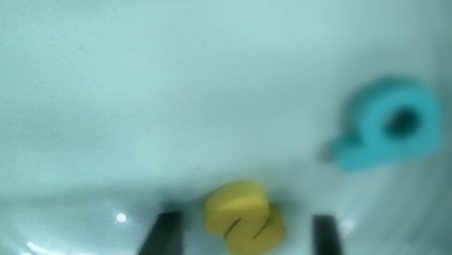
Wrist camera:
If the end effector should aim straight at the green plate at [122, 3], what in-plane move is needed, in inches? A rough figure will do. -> Move 1 inch to the left and 3 inches up to align with the green plate at [122, 3].
